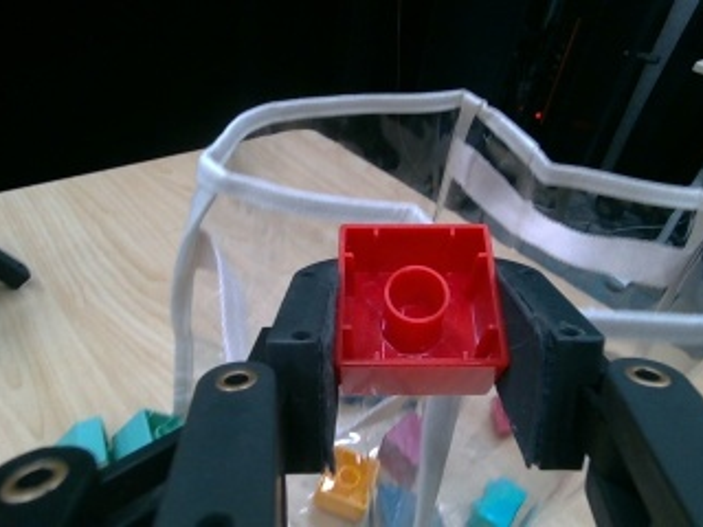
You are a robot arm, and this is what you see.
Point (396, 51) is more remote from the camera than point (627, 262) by 1284 mm.
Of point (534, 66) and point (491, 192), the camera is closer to point (491, 192).
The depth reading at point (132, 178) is 568 mm.
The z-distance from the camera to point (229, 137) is 234 mm.
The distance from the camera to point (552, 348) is 71 mm.
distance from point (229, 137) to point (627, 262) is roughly 241 mm
